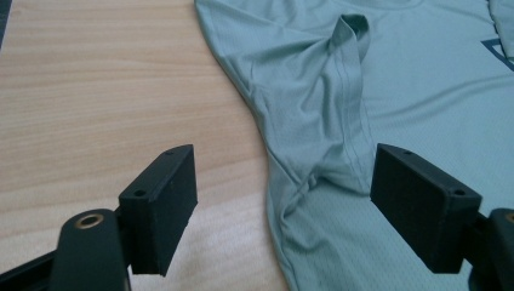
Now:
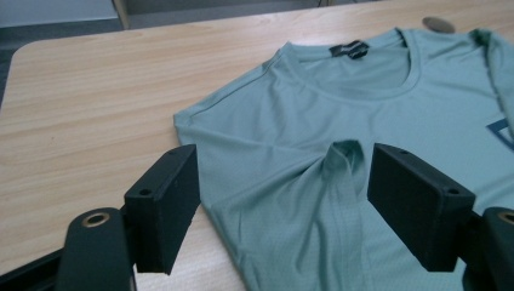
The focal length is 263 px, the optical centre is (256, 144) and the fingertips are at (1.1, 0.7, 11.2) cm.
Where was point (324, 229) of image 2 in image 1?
[328, 80]
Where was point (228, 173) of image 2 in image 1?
[241, 37]
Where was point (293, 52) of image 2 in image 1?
out of view
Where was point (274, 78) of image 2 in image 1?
out of view
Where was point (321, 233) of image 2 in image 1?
[326, 84]
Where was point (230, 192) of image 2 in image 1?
[243, 48]
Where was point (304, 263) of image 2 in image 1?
[309, 107]
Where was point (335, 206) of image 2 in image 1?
[339, 65]
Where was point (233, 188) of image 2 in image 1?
[245, 47]
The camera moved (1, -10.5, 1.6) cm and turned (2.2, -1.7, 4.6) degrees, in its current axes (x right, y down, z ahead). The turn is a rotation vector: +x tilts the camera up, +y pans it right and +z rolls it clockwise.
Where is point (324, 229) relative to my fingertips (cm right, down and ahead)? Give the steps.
Match in image 1: (328, 80)
Lens distortion: small
Corrected for the turn = (328, 80) rotated by (-2.2, 1.7, -4.6) degrees = (331, 84)
Parallax in y = 84 − 229 = -145 px
Pixels from centre = 84 − 144 = -60 px
Depth = (focal length × move down − pixels from centre × move ahead) / parallax = (263 × (-10.5) − (-60) × 1.6) / (-145) = (-2761.5 − (-96)) / (-145) = -2665.5 / (-145) = 18.4 cm
Right of the camera = (x − centre x) × depth / focal length = (324 − 256) × 18.4 / 263 = 4.8 cm
Down from the camera = (y − centre y) × depth / focal length = (229 − 144) × 18.4 / 263 = 5.9 cm
Offset = (right, down, depth) − fingertips = (4.8, 5.9, 18.4) − (1.1, 0.7, 11.2) = (3.7, 5.2, 7.2) cm
If I closed now, would that point be between the fingertips? no
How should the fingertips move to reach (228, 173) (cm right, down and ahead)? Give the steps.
Match in image 1: (241, 37)
Lens distortion: small
Corrected for the turn = (241, 37) rotated by (-2.2, 1.7, -4.6) degrees = (241, 50)
Parallax in y = 50 − 173 = -123 px
Pixels from centre = 50 − 144 = -94 px
Depth = (focal length × move down − pixels from centre × move ahead) / parallax = (263 × (-10.5) − (-94) × 1.6) / (-123) = (-2761.5 − (-150.4)) / (-123) = -2611.1 / (-123) = 21.2 cm
Right of the camera = (x − centre x) × depth / focal length = (228 − 256) × 21.2 / 263 = -2.3 cm
Down from the camera = (y − centre y) × depth / focal length = (173 − 144) × 21.2 / 263 = 2.3 cm
Offset = (right, down, depth) − fingertips = (-2.3, 2.3, 21.2) − (1.1, 0.7, 11.2) = (-3.4, 1.6, 10.0) cm
If I closed now, would that point be between the fingertips? no
